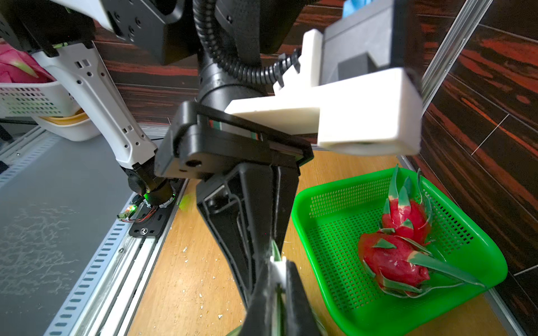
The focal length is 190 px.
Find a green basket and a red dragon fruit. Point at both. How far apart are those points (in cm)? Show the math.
Green basket: pixel (337, 210), depth ≈ 50.1 cm
Red dragon fruit: pixel (396, 261), depth ≈ 33.7 cm
Offset across the image ≈ 7.1 cm
Depth offset = 50.1 - 33.7 = 16.4 cm
Straight-line distance = √(offset across the image² + depth offset²) = √(7.1² + 16.4²) = 17.9 cm
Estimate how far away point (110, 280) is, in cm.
37.9
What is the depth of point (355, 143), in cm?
6.7
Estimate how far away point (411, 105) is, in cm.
6.2
